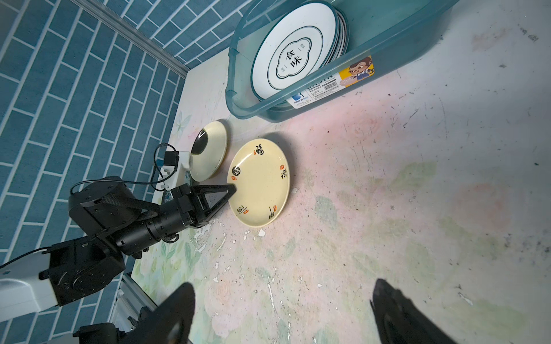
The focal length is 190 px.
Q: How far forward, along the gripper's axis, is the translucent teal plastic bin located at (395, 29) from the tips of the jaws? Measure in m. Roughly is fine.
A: Roughly 0.19 metres.
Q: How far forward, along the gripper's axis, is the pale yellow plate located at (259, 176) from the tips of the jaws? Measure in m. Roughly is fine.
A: Roughly 0.28 metres.
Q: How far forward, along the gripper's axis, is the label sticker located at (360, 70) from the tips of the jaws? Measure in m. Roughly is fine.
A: Roughly 0.23 metres.
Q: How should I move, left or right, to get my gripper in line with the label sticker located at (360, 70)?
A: Right.
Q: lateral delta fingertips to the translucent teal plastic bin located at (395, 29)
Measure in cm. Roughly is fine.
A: 12 centimetres to the right.
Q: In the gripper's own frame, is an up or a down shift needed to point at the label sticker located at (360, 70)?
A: Up.
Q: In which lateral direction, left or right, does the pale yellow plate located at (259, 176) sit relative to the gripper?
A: Left.
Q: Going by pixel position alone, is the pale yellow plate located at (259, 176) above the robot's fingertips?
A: Yes.
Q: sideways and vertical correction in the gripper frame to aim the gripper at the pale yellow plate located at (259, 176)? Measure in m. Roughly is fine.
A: 0.04 metres to the left, 0.08 metres down.
